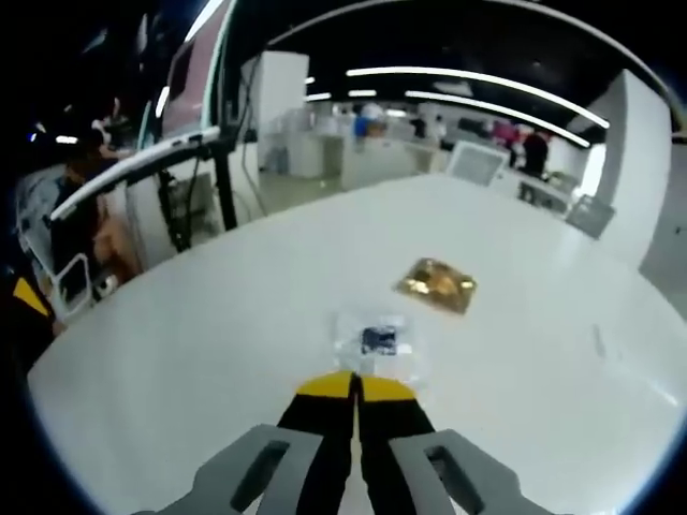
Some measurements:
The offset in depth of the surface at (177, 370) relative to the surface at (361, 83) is -3190 mm.
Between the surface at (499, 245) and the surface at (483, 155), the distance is 1216 mm.
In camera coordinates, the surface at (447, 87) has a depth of 2880 mm.
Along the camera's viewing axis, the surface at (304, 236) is 261 mm out.
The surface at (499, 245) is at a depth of 286 mm.
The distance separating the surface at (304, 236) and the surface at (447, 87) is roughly 4459 mm.
